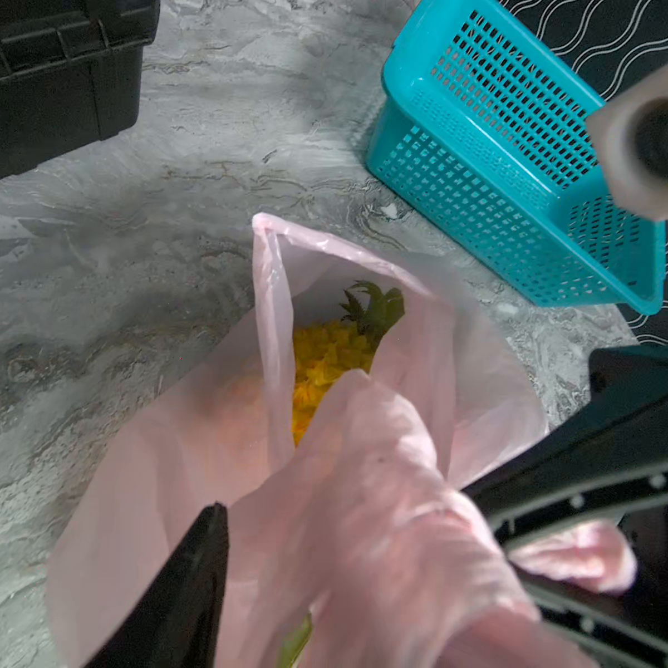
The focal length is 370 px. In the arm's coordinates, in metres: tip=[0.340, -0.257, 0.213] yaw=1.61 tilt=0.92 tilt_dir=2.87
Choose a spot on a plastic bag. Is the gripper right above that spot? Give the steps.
Plastic bag: pixel (120, 530)
Spot straight below the gripper: (200, 497)
Gap right in the picture ~ -0.049 m
Gap up in the picture ~ -0.018 m
Picture right, in the arm's axes = (cos(yaw), sin(yaw)) = (cos(1.61), sin(1.61)) = (-0.039, 0.999)
Picture up, in the arm's axes = (-sin(yaw), cos(yaw)) = (-0.999, -0.039)
Move = gap right * picture right + gap up * picture up = -0.049 * (-0.039, 0.999) + (-0.018) * (-0.999, -0.039) = (0.020, -0.048) m
Goal = tip + move = (0.340, -0.257) + (0.020, -0.048) = (0.360, -0.305) m
Distance to move = sqrt(0.020**2 + (-0.048)**2) = 0.052 m
Lined up (within 0.02 m)? 0.052 >= 0.02, so no
